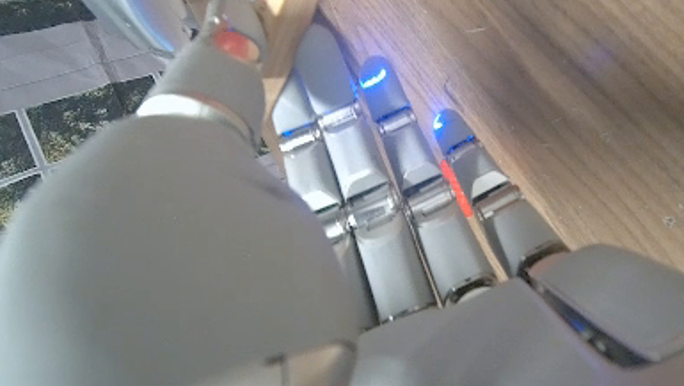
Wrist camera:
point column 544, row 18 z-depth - 188 mm
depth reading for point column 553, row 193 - 215 mm
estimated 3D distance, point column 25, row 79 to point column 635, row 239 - 866 mm
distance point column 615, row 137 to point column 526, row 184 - 63 mm
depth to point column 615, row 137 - 173 mm
